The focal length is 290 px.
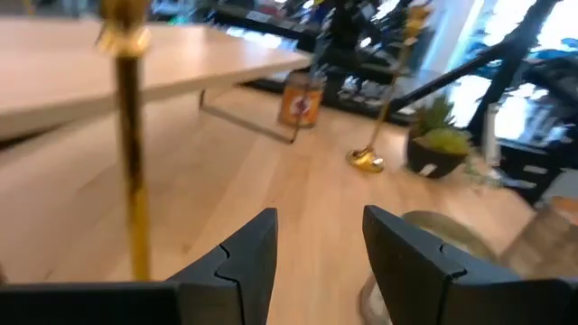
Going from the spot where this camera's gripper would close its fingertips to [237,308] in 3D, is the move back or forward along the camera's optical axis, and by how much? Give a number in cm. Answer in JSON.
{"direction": "back", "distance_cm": 5.3}

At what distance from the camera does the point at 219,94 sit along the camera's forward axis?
24.19 inches

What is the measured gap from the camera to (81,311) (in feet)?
0.118

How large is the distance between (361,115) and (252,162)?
1.257 ft

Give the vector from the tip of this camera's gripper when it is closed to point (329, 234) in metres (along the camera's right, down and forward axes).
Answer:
(0.030, 0.054, 0.204)

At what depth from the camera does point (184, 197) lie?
31.6cm

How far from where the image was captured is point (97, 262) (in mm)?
230

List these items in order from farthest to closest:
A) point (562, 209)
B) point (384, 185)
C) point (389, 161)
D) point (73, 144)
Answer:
1. point (389, 161)
2. point (384, 185)
3. point (73, 144)
4. point (562, 209)

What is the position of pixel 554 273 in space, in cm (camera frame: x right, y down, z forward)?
(26.9, 11.0, 29.5)

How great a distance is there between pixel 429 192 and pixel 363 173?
103 mm

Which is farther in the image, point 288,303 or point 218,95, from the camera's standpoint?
point 218,95

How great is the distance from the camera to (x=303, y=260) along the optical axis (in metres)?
0.276

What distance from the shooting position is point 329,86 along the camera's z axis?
712 millimetres

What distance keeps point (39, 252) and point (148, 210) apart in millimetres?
87

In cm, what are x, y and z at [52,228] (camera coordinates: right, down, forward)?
(-20.5, 5.4, 24.8)

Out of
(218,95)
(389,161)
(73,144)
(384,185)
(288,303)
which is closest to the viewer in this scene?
(288,303)

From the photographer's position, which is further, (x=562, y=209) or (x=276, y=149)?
(x=276, y=149)

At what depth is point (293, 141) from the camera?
1.631 ft

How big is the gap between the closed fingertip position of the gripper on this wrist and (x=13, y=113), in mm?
148

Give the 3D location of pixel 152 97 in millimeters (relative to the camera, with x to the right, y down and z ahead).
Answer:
(-99, -49, 206)

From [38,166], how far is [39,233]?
11.1cm

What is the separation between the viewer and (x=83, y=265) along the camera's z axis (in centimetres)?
22.4

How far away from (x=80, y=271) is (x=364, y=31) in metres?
0.622

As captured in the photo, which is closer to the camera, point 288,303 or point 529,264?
point 288,303

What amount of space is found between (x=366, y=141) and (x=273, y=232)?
1.651 feet

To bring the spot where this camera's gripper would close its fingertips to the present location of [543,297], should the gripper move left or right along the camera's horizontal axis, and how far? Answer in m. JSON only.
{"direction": "right", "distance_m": 0.023}

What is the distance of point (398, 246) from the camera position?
0.256 ft
